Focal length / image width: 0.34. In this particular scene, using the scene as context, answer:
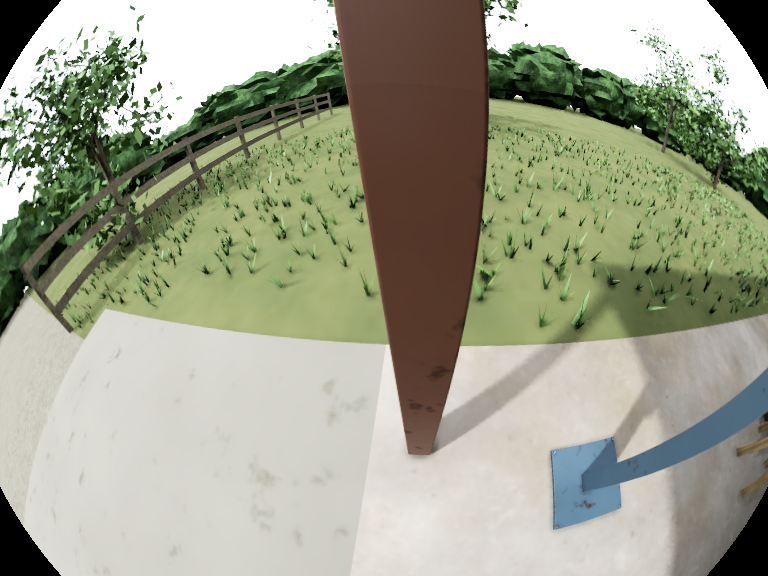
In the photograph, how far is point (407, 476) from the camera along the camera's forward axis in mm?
835

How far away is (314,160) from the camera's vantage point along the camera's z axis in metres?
4.22

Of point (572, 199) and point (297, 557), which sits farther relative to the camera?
point (572, 199)

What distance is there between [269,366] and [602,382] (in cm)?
176.6

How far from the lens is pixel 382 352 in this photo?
4.196 ft

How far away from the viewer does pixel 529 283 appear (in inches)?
60.39

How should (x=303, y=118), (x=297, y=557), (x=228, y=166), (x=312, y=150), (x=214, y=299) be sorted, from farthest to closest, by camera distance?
1. (x=303, y=118)
2. (x=228, y=166)
3. (x=312, y=150)
4. (x=214, y=299)
5. (x=297, y=557)

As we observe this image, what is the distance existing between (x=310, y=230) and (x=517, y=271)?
178.3cm

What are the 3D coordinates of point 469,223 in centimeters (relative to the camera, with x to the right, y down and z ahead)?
(6.5, -4.9, 18.7)

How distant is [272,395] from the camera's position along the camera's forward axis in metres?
1.15

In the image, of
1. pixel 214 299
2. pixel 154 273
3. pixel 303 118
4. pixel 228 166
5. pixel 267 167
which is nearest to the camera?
pixel 214 299

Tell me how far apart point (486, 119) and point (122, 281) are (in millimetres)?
4287

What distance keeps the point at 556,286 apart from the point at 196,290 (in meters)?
2.84

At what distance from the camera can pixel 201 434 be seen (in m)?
0.97

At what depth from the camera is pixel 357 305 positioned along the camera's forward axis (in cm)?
156.9

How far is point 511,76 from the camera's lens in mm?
14050

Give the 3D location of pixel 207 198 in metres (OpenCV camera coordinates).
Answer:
(-3.276, -1.661, 3.872)

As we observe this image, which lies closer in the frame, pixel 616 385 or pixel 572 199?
pixel 616 385

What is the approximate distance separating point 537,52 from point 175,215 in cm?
2507.6

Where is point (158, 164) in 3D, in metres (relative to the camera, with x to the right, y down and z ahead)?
(-15.655, -8.574, 11.813)

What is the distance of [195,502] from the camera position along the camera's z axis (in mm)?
700

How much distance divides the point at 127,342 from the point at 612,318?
12.340 feet

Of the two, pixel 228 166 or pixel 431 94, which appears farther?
pixel 228 166
